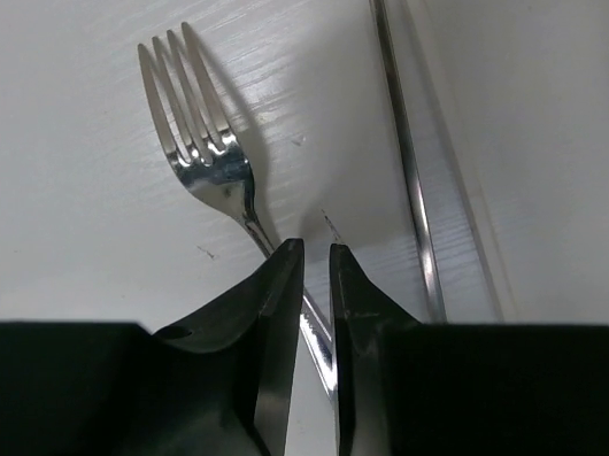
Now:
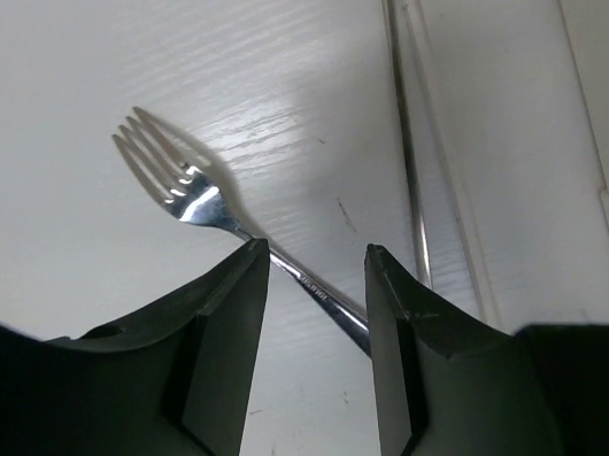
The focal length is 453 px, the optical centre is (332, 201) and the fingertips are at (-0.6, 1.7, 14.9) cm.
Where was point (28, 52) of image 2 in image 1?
out of view
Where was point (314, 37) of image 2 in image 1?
[292, 2]
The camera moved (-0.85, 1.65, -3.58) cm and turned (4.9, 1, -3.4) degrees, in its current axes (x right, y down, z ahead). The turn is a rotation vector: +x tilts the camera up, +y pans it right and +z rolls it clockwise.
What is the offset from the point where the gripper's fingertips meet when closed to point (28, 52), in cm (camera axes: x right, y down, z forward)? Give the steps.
Match in image 1: out of view, so can't triangulate
Depth ≈ 17.9 cm
Right of the camera ≈ -12.2 cm
Down from the camera ≈ -6.0 cm
From the fingertips = (right, down, depth) − fingertips = (-12.2, -6.0, 17.9) − (-0.6, 1.7, 14.9) = (-11.6, -7.7, 3.0) cm
If I closed now, would that point be between the fingertips? no
